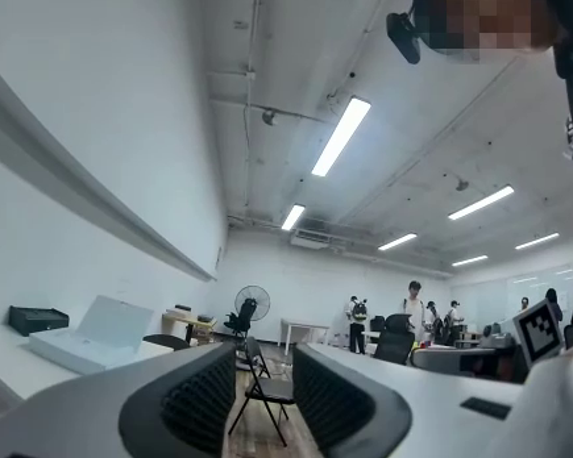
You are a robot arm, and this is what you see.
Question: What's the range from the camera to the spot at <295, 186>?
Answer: Somewhere near 3.86 m.

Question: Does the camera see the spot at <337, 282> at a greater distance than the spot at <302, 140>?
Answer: Yes

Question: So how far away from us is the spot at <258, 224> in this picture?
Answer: Around 5.22 m.

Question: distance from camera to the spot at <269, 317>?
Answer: Roughly 4.78 m from the viewpoint.

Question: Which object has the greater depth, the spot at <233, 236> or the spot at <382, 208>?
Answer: The spot at <233, 236> is deeper.

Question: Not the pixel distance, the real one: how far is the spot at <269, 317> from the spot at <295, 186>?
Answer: roughly 3.30 m

